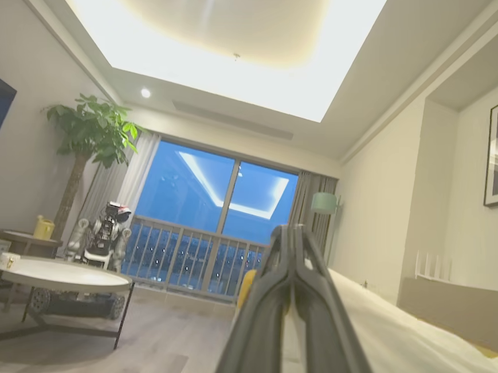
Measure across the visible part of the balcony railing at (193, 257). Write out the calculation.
True size ≈ 68.8 cm
Opposite edges: (186, 292), (200, 230)
Apparent size = √((200 − 186)² + (292 − 230)²) = 64 px
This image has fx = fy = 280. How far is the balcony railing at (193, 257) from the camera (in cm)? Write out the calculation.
Distance = focal length × true size / apparent size = 280 × 68.8 / 64 = 301.0 cm
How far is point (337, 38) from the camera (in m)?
1.997
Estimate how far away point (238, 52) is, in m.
2.332
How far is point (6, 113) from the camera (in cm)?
183.5
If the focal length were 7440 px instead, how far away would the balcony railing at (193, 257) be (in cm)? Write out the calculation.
Distance = focal length × true size / apparent size = 7440 × 68.8 / 64 = 7998.0 cm
